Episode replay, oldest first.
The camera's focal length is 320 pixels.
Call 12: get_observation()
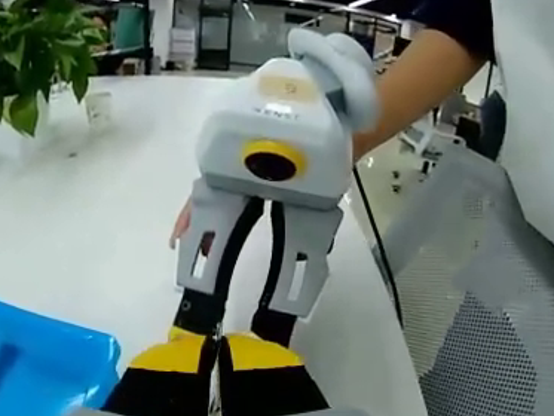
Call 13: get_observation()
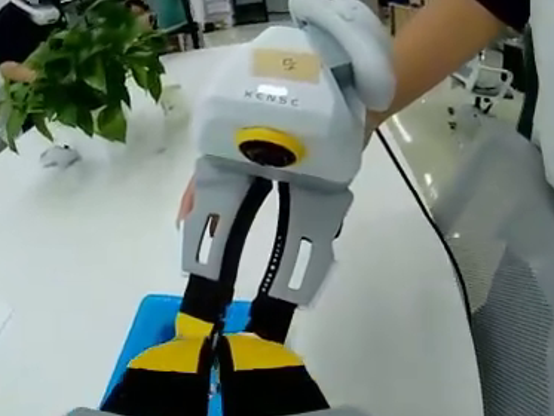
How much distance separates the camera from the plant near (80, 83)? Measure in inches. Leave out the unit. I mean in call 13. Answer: 17.0
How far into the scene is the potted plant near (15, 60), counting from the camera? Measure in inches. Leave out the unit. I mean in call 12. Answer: 11.3
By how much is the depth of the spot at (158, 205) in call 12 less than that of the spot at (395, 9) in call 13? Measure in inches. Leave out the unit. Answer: 157.1
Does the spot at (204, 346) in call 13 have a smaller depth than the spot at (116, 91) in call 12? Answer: Yes
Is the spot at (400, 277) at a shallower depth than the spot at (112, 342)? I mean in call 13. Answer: No
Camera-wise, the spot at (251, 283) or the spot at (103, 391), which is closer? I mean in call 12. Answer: spot at (103, 391)
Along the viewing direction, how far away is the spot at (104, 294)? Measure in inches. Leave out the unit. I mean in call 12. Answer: 9.5
